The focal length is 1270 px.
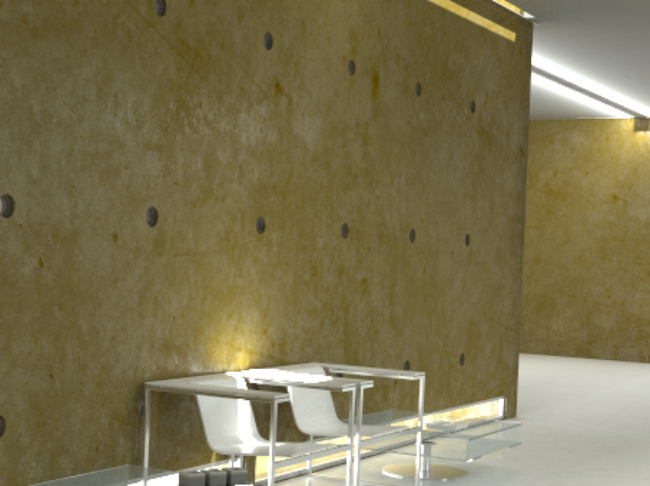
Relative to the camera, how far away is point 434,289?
9031 mm

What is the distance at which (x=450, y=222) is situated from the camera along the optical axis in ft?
30.3

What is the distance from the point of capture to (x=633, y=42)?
11380 millimetres

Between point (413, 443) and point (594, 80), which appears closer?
point (413, 443)

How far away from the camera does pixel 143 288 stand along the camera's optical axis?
598 centimetres

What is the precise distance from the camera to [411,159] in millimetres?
8603

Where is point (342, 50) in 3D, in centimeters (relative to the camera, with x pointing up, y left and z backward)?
(116, -11, -767)

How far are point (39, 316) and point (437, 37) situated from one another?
14.6 ft

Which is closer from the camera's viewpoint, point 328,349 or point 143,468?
point 143,468

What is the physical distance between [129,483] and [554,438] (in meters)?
4.84

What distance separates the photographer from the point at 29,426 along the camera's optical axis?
5298 mm

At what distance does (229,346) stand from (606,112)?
11123 mm

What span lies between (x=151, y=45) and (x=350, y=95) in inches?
80.8

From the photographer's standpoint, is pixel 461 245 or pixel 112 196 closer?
pixel 112 196

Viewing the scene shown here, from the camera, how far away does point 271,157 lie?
6.97 m

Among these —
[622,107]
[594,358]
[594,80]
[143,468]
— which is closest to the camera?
[143,468]

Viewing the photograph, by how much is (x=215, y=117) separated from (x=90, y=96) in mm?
999

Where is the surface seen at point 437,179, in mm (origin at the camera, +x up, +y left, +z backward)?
(450, -794, -9001)

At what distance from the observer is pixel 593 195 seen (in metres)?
17.4

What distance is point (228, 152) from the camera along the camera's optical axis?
259 inches

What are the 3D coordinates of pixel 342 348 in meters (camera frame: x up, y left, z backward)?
(-0.65, -0.11, -7.80)

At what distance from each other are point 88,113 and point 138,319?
3.32 feet

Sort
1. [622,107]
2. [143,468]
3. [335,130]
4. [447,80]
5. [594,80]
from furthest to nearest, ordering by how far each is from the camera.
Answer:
[622,107] → [594,80] → [447,80] → [335,130] → [143,468]
